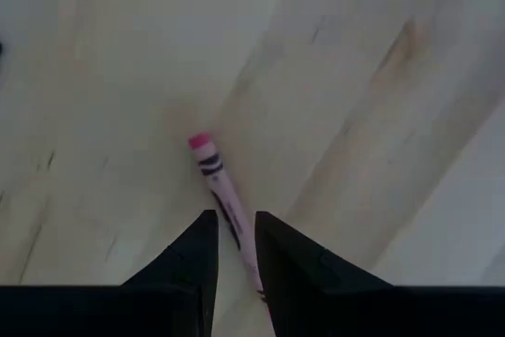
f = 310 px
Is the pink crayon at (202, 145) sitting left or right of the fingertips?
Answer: left
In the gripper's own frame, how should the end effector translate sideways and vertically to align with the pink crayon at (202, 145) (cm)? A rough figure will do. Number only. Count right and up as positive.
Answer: [-1, 2]
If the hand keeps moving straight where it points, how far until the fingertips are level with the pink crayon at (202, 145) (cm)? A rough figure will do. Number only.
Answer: 2
